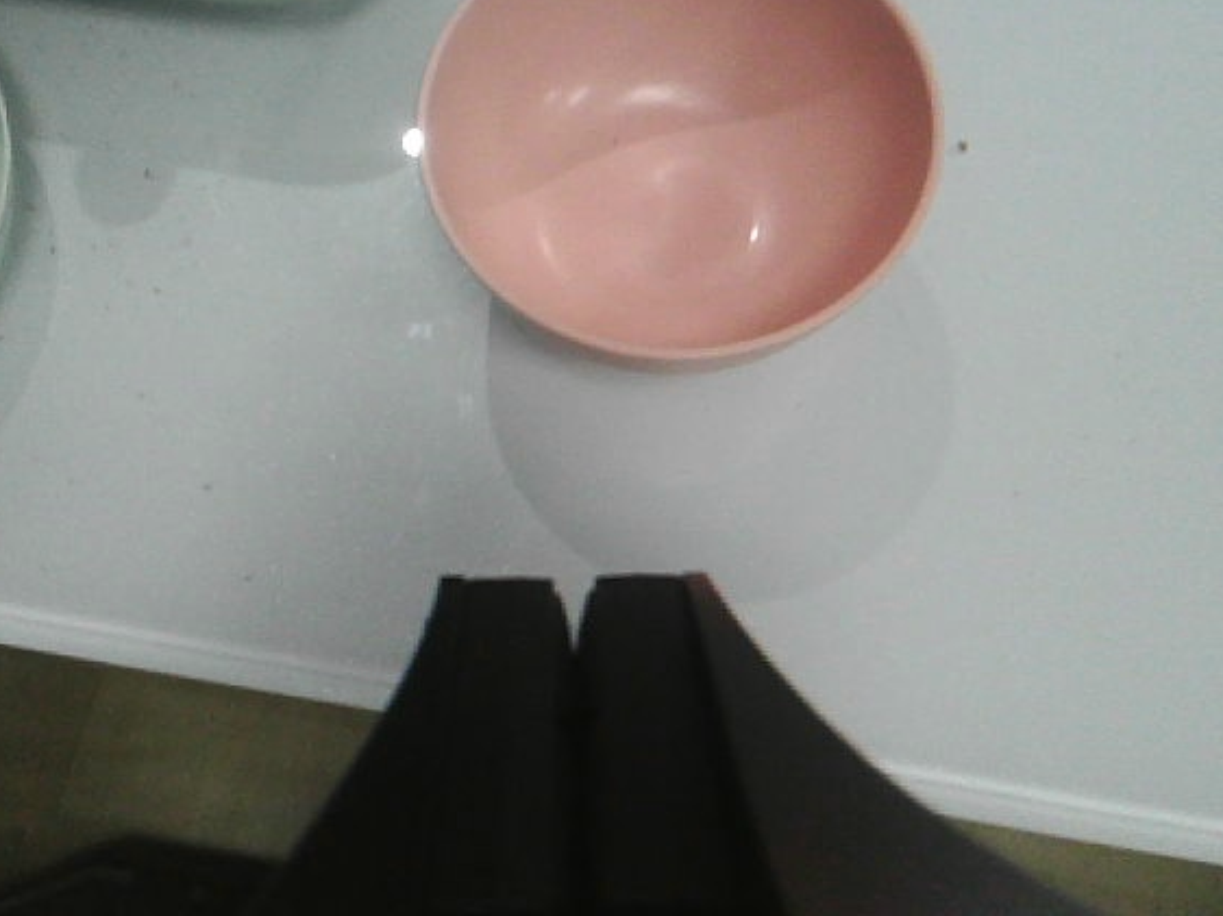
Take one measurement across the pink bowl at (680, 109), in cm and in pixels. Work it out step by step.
Real size ≈ 13.5 cm
Edges: (425, 133), (939, 133)
Apparent size = 939 - 425 = 514 px
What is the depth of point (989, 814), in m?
0.271
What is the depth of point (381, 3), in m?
0.369
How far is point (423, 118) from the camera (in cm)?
27.0
